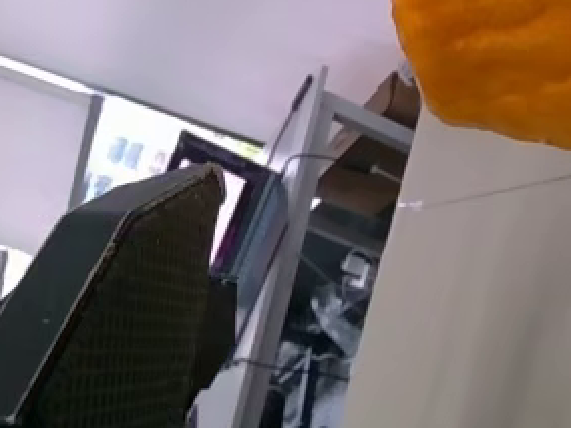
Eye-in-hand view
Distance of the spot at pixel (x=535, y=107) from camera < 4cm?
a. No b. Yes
a
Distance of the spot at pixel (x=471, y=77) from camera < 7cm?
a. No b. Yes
a
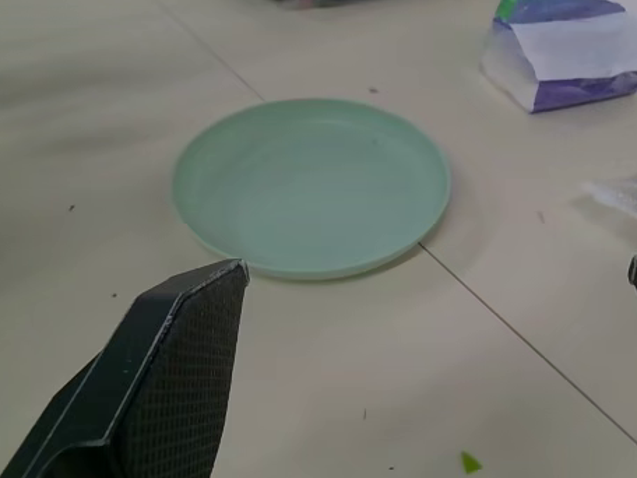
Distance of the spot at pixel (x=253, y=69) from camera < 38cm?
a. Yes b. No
b
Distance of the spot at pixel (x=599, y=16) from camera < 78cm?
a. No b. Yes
b
